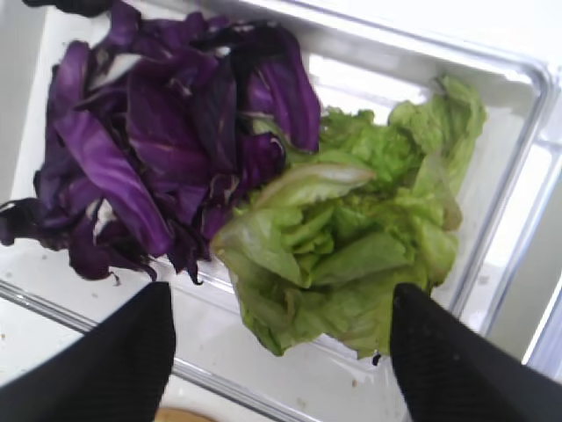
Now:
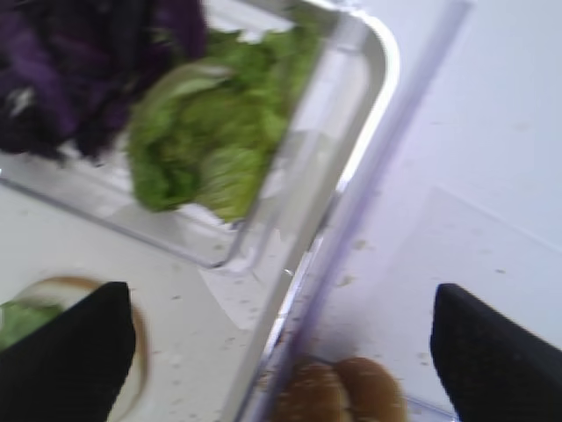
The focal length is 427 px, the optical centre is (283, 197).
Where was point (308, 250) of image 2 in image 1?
hidden
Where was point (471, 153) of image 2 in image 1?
out of view
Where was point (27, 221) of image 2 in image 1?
hidden
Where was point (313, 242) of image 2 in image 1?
hidden
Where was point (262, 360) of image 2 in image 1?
out of view
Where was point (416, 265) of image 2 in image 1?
out of view
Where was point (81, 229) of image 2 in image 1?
[179, 351]
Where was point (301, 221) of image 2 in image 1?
hidden
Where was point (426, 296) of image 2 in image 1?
out of view
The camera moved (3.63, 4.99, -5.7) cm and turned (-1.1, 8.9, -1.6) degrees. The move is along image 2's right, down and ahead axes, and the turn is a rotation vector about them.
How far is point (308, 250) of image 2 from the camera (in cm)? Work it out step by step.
Same point in image 1: hidden, so can't triangulate
Depth by eye: about 25.5 cm
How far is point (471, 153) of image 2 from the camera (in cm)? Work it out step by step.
Same point in image 1: out of view, so can't triangulate
Depth by eye: about 24.5 cm
